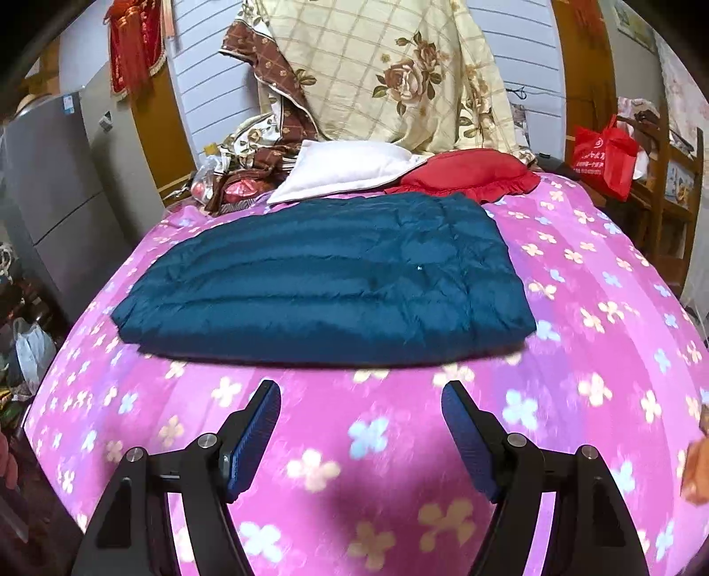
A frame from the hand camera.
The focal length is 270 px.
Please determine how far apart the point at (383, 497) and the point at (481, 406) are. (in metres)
0.117m.

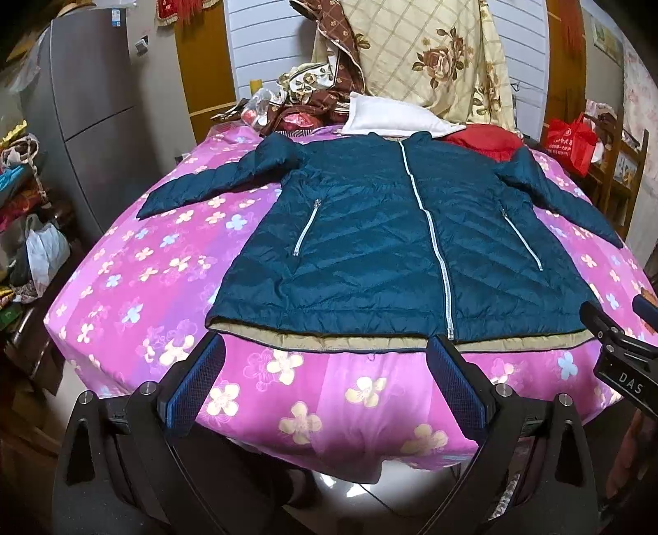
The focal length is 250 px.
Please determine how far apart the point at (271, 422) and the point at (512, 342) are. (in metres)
0.258m.

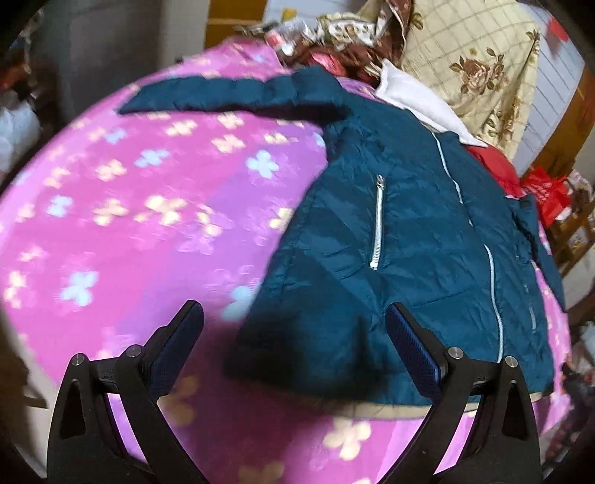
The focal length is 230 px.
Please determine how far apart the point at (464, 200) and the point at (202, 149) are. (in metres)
0.403m.

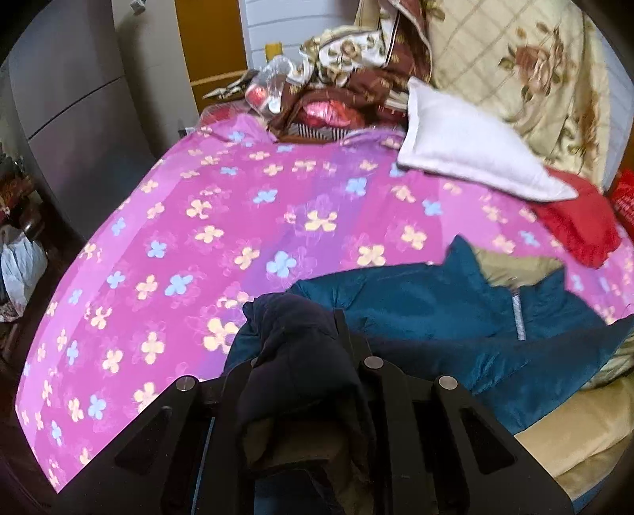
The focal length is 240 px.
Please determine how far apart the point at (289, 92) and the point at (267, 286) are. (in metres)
0.565m.

